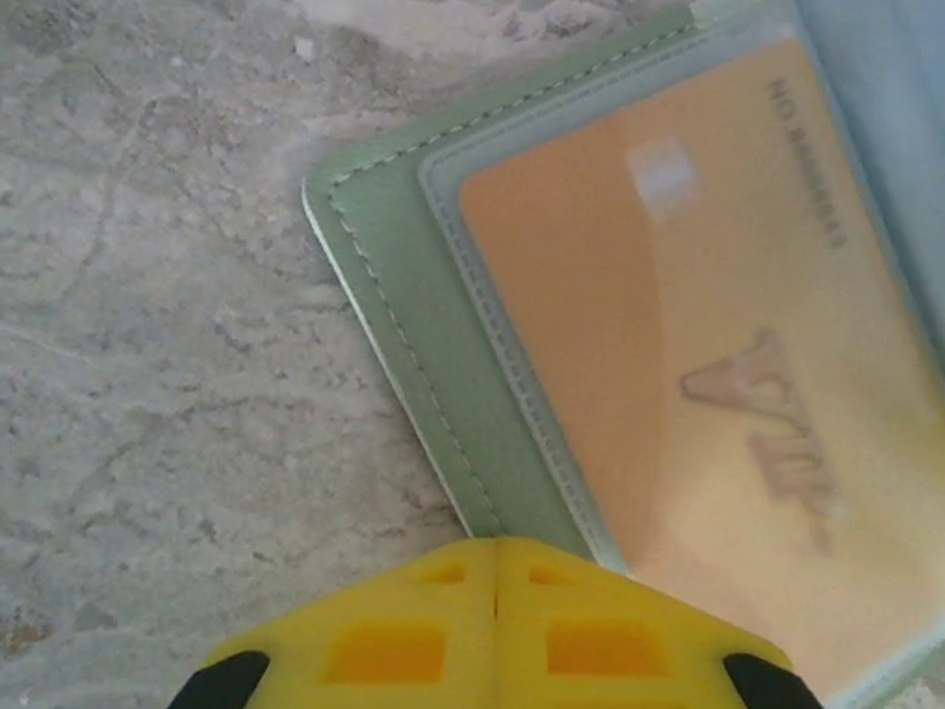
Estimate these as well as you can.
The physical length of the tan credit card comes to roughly 0.088m.
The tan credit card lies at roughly 0.097m from the camera.
